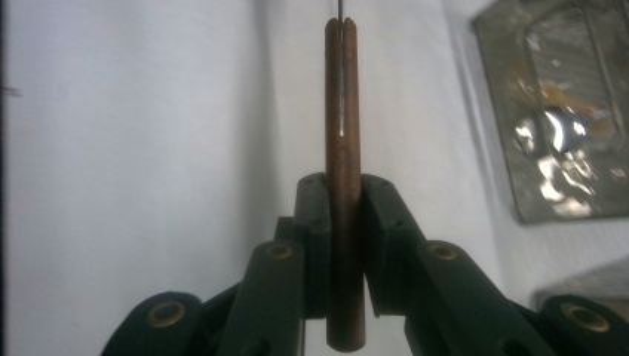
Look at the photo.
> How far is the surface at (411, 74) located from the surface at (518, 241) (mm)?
125
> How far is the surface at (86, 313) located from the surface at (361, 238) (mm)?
88
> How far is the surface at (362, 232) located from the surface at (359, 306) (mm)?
20
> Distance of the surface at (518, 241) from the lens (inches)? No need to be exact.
8
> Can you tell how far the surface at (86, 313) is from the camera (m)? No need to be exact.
0.10
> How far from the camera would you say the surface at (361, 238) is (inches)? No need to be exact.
4
